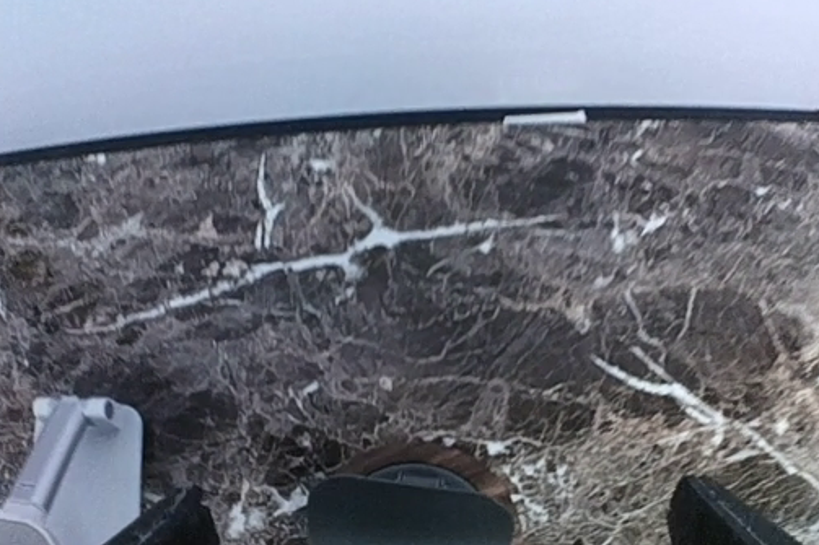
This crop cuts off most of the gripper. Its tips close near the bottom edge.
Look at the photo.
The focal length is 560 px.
The horizontal offset in the image from the tool tip to the dark empty stand plate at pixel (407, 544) is 1 cm left.
In the gripper's forward direction, the gap from the tips to the dark empty stand plate measures 4 cm.
To face the dark empty stand plate head-on, the arm should shift in its camera frame down.
